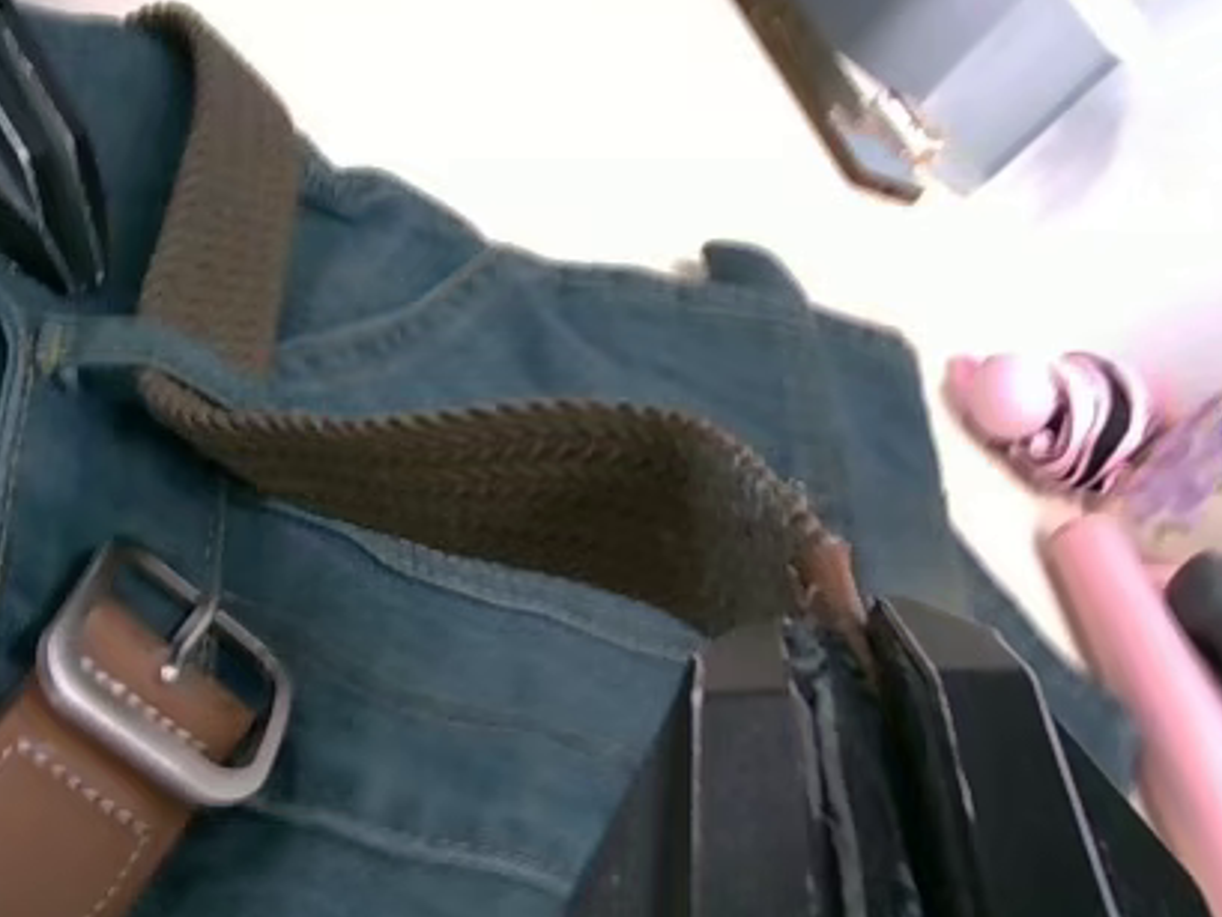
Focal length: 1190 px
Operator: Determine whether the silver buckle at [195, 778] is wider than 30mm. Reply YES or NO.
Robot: YES
